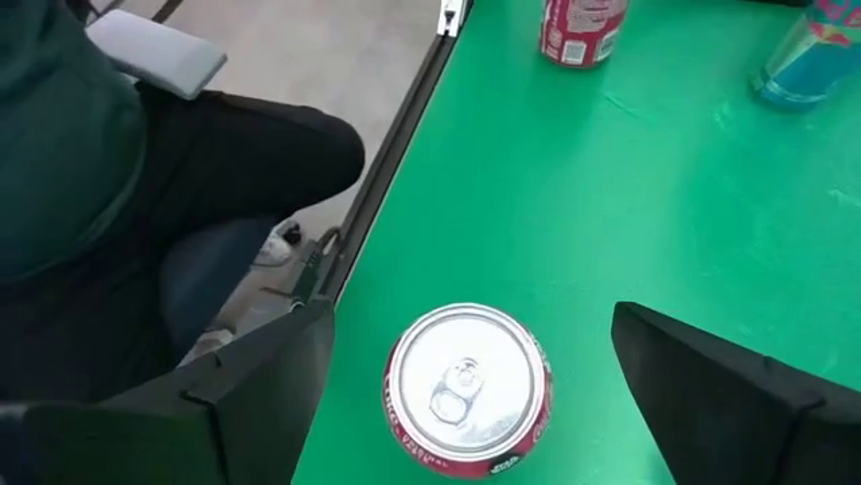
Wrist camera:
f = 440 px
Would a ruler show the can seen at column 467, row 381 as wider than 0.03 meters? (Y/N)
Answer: Y.
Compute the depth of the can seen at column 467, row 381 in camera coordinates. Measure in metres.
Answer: 0.146 meters.
